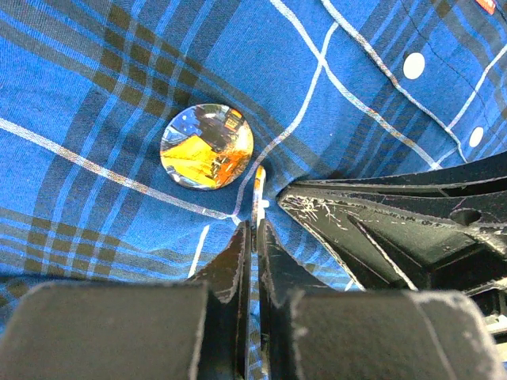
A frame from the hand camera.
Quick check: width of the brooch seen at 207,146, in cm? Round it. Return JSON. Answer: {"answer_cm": 4}
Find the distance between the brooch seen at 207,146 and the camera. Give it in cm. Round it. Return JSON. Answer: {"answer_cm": 14}
